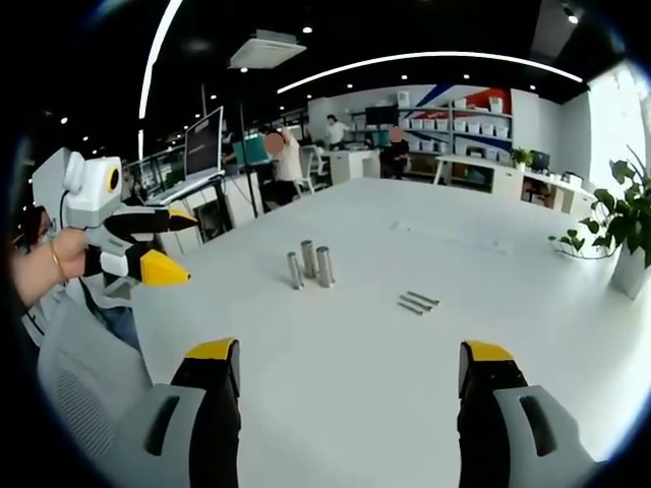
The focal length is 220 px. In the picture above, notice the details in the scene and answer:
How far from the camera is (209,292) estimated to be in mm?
347

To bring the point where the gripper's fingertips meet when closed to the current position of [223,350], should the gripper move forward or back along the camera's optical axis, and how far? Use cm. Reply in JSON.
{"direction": "back", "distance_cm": 6.2}

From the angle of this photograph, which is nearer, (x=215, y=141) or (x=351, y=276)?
(x=351, y=276)

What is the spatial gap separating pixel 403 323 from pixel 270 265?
278 mm

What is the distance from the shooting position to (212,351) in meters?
0.061

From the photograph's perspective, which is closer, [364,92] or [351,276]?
[351,276]

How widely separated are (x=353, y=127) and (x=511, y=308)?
6035mm

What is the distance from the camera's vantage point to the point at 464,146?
3954 mm

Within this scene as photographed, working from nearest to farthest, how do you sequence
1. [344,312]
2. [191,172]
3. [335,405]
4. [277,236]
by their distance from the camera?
[335,405] → [344,312] → [277,236] → [191,172]

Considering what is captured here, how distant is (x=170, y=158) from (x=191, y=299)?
5298 millimetres

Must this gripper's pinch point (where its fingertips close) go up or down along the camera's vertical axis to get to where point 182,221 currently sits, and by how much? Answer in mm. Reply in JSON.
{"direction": "up", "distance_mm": 95}

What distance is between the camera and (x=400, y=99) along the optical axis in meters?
4.339

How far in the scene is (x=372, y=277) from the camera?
0.359m

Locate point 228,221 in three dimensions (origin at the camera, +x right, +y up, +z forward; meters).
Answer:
(-0.509, 0.130, 0.906)

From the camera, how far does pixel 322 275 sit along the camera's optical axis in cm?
33.7

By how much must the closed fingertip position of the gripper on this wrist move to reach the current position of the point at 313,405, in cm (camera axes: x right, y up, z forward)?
(-2.8, -9.3, 4.7)

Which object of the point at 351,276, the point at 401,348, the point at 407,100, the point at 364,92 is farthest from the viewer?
the point at 364,92

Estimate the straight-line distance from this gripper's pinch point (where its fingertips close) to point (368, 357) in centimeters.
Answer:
11.9

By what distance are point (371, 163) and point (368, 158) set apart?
5.13 inches

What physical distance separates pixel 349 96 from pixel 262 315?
6418 millimetres

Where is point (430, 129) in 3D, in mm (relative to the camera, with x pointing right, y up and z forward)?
(2207, 2856, 4260)

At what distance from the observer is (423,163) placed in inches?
175.82

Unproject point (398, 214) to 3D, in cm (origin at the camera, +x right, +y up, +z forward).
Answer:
(17.7, 10.4, 61.7)

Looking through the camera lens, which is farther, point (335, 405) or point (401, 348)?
point (401, 348)

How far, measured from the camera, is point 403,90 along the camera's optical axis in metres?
4.243

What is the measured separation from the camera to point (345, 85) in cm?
468.5

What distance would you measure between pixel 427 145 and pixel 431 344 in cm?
535.2
